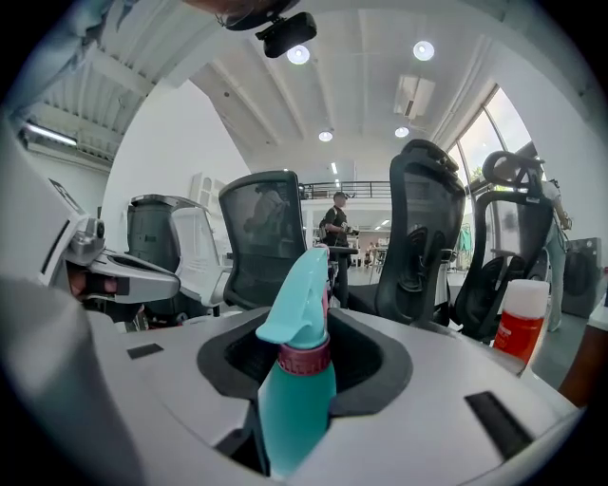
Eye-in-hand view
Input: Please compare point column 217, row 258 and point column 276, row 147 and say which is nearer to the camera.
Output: Point column 217, row 258.
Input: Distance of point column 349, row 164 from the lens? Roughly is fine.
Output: 5.6 m.
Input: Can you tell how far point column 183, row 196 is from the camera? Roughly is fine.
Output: 2.0 m.
